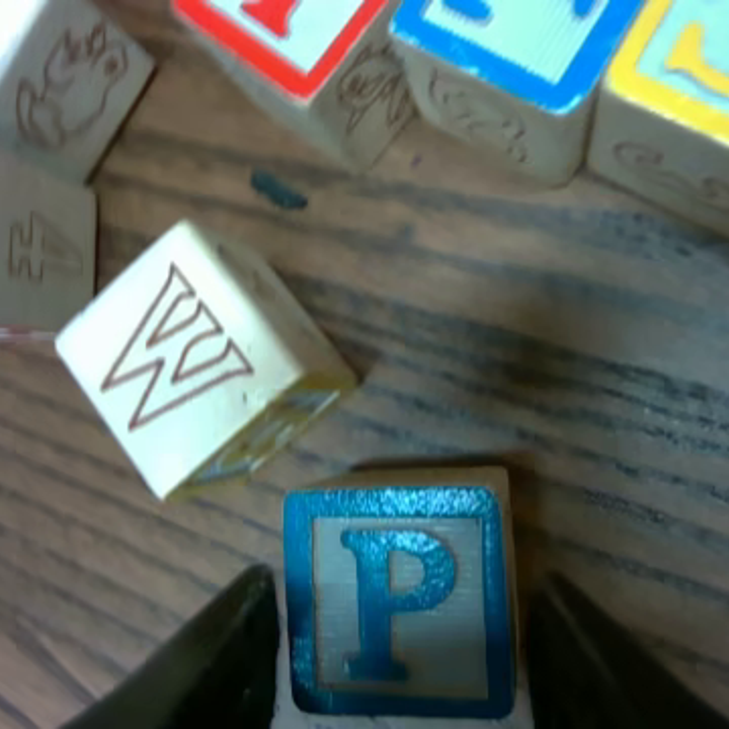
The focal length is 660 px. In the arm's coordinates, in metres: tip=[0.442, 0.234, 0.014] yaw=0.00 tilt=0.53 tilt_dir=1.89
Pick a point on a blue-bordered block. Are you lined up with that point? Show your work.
Blue-bordered block: pixel (397, 547)
Going straight down, the gripper lands at: (397, 602)
Gap right in the image ≈ 0.001 m
Gap up in the image ≈ 0.009 m
Image right, in the arm's axes = (cos(yaw), sin(yaw)) = (cos(0.00), sin(0.00)) = (1.000, 0.000)
Image up, in the arm's axes = (-sin(yaw), cos(yaw)) = (0.000, 1.000)
Move = gap right * image right + gap up * image up = 0.001 * (1.000, 0.000) + 0.009 * (0.000, 1.000) = (0.001, 0.009) m
Goal = tip + move = (0.442, 0.234) + (0.001, 0.009) = (0.443, 0.243) m
Length of the move = sqrt(0.001^2 + 0.009^2) = 0.009 m
Lined up (within 0.02 m)? 0.009 < 0.02, so yes
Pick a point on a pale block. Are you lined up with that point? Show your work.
Pale block: pixel (205, 363)
Going straight down, the gripper lands at: (397, 602)
Gap right in the image ≈ -0.027 m
Gap up in the image ≈ 0.035 m
Image right, in the arm's axes = (cos(yaw), sin(yaw)) = (cos(0.00), sin(0.00)) = (1.000, 0.000)
Image up, in the arm's axes = (-sin(yaw), cos(yaw)) = (0.000, 1.000)
Move = gap right * image right + gap up * image up = -0.027 * (1.000, 0.000) + 0.035 * (0.000, 1.000) = (-0.027, 0.035) m
Goal = tip + move = (0.442, 0.234) + (-0.027, 0.035) = (0.415, 0.269) m
Length of the move = sqrt((-0.027)^2 + 0.035^2) = 0.044 m
Lined up (within 0.02 m)? 0.044 >= 0.02, so no
